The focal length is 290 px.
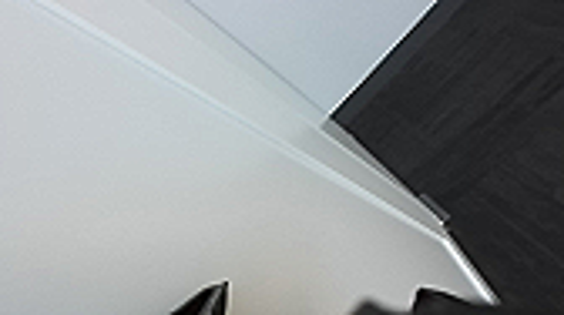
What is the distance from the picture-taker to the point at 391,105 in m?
1.12

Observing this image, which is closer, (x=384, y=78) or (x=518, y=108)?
(x=518, y=108)

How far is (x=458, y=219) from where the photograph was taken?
84.0 centimetres

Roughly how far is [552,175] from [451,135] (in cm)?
26.7

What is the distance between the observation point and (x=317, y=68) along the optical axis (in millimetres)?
1028

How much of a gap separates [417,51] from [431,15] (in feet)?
0.42

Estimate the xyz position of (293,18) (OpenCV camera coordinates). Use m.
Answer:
(0.060, -0.432, 0.890)

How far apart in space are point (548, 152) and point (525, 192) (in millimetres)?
117

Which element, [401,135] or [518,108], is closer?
[518,108]

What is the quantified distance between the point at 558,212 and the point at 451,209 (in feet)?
0.75

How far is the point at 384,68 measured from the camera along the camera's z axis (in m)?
1.12

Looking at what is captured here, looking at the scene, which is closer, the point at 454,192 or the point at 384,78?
the point at 454,192

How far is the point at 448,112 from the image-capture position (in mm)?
957

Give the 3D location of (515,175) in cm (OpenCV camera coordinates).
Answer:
(64.2, 4.2, 77.4)

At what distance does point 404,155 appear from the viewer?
101.7cm

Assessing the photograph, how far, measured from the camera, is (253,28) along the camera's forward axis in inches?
34.08

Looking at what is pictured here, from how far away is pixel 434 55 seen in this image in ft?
3.48

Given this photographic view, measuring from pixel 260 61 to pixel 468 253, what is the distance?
2.692 ft

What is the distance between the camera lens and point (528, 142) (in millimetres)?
776

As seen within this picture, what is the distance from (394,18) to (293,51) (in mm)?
381

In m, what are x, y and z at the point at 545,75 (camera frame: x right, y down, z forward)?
(0.748, -0.234, 0.800)
